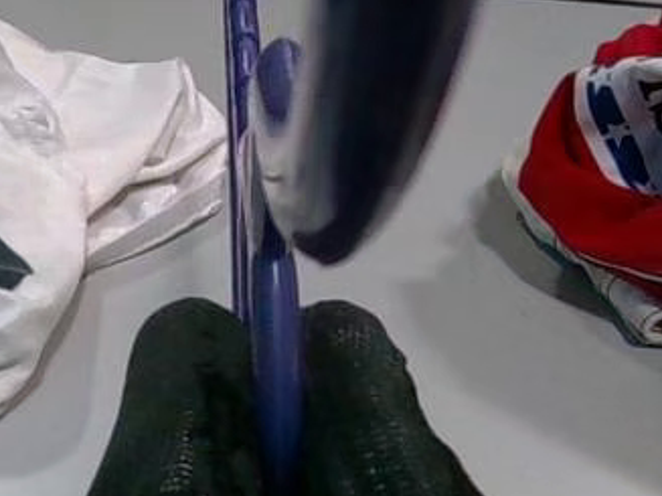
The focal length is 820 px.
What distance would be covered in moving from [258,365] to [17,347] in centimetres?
19.9

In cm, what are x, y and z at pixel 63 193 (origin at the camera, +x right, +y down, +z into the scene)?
(-11.1, -2.3, 32.8)

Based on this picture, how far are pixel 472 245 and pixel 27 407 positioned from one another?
21.7 cm

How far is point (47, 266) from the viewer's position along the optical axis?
0.925ft

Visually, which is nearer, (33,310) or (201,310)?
(201,310)

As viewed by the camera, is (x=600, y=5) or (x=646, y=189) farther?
(x=600, y=5)

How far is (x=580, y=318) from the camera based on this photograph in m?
0.349

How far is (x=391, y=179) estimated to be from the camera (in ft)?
0.211

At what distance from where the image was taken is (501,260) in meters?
0.379

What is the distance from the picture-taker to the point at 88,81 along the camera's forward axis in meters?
0.417

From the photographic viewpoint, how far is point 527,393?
304mm

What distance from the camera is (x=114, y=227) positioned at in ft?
1.125

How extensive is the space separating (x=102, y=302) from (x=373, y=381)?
0.256 m

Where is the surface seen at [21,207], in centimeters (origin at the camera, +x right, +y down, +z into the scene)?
(-11.8, -1.6, 29.7)

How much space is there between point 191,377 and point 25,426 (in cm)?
20.5

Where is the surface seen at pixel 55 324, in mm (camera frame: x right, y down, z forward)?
(-104, 29, 296)

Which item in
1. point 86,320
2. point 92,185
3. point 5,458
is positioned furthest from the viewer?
point 92,185

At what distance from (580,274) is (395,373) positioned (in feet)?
1.035

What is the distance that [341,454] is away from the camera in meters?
0.066

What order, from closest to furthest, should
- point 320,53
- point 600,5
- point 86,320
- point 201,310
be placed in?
point 320,53 < point 201,310 < point 86,320 < point 600,5

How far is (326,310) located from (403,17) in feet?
0.130

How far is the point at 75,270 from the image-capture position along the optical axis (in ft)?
0.973

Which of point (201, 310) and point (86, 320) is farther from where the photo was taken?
point (86, 320)
